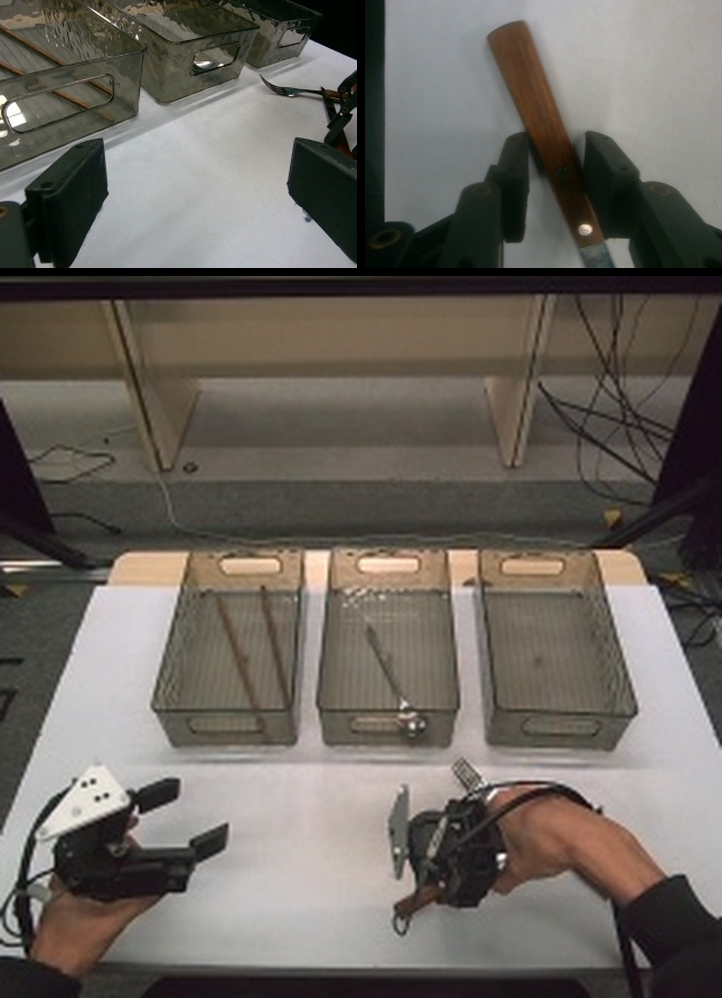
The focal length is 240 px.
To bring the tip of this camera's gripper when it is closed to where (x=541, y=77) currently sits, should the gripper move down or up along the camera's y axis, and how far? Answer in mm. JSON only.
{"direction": "up", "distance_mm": 29}

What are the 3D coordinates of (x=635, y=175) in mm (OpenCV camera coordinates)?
(26, 12, 68)

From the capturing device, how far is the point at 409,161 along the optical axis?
0.357ft

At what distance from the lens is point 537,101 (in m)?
0.099

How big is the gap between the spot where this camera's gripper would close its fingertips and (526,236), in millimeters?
46

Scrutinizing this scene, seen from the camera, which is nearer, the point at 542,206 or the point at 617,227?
the point at 617,227

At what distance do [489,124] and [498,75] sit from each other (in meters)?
0.022

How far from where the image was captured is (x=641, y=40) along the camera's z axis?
101 mm

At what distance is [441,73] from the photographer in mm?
101

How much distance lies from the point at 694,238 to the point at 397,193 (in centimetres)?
11.8

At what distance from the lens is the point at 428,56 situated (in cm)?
10.0

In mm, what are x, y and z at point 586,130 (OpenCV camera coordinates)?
(19, -2, 109)

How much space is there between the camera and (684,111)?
0.354 ft

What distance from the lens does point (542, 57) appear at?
102mm

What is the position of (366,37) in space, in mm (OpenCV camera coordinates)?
(-74, -40, 98)

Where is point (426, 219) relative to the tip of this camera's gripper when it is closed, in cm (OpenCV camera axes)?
(-6.2, 3.5, 0.3)

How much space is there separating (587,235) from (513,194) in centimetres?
4.6

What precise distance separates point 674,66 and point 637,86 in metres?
0.017

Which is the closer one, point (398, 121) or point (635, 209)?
point (635, 209)

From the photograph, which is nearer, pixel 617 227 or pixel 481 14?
pixel 617 227

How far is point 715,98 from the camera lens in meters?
0.107

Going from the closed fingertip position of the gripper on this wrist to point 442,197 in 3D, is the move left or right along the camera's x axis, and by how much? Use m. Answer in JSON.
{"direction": "left", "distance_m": 0.053}

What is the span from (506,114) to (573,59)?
0.122 feet

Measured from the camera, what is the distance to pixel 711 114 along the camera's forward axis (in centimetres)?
10.9

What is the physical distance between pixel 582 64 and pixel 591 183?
5.0 cm
